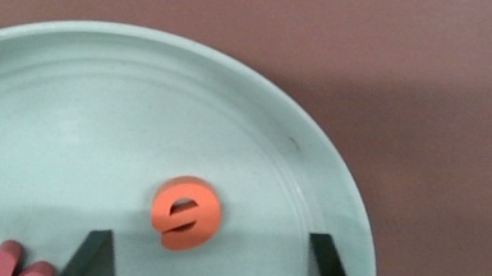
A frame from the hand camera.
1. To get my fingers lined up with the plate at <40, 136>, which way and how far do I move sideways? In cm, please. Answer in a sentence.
The left/right displacement of the plate at <40, 136> relative to the tool tip is 6.1 centimetres to the left.
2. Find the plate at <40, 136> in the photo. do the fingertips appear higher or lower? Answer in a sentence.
In the photo, the fingertips appear lower than the plate at <40, 136>.
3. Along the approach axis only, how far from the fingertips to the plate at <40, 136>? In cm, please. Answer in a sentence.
For the fingertips to be even with the plate at <40, 136>, the arm must advance 1.4 centimetres.
